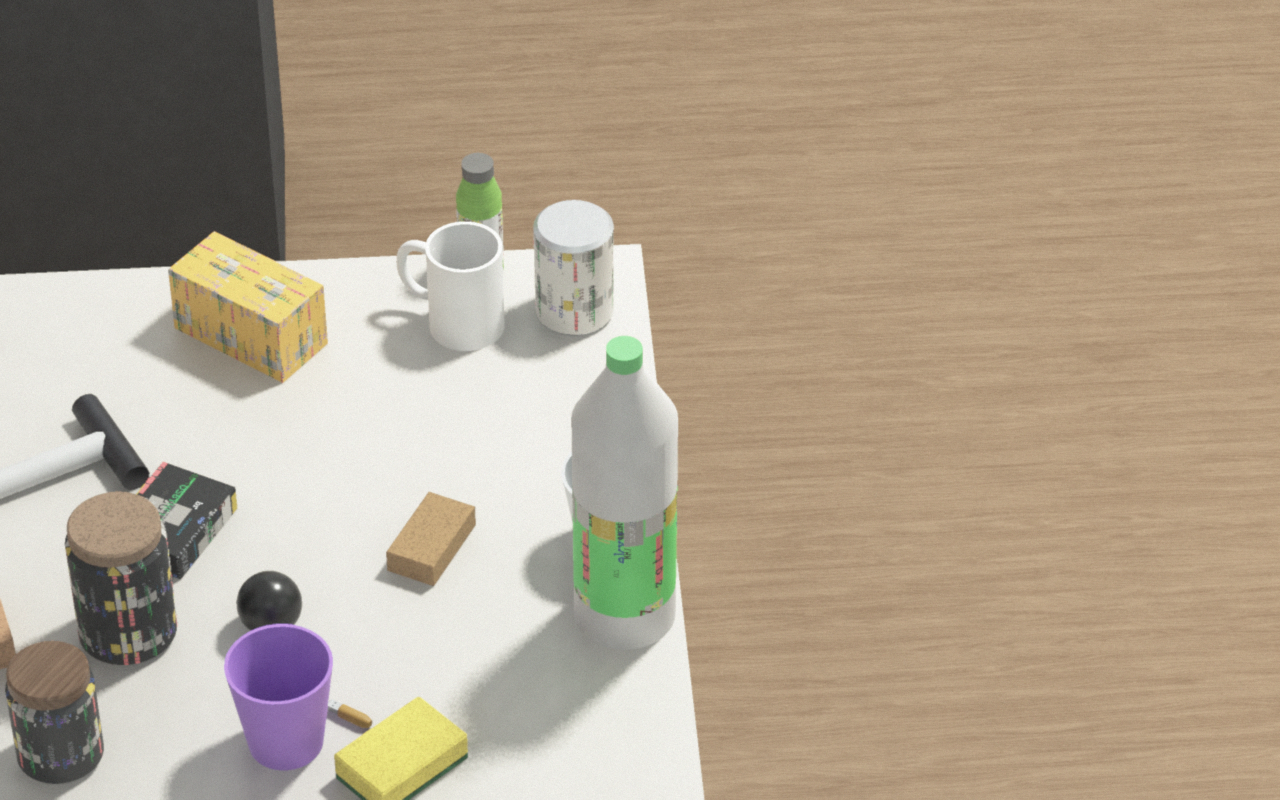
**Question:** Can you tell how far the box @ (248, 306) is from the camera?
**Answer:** I'd say 3.38 meters.

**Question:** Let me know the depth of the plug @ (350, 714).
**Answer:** It's about 3.10 meters away.

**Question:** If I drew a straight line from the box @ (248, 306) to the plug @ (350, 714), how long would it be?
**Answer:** Roughly 0.46 meters.

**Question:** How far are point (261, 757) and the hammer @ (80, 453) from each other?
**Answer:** approx 0.40 meters

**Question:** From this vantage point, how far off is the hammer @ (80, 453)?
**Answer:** Estimated at 3.32 meters.

